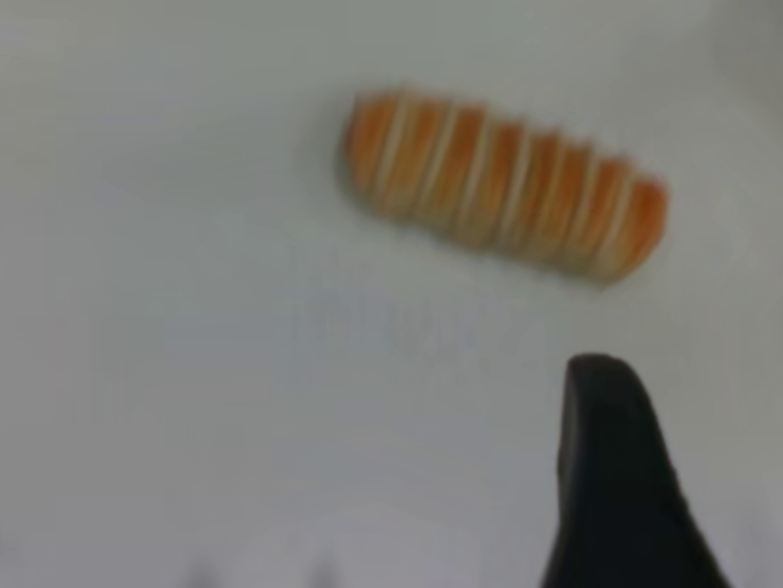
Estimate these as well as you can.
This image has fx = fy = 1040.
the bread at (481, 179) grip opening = 2.1 in
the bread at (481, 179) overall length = 5.2 in
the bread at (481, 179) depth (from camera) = 15.7 in
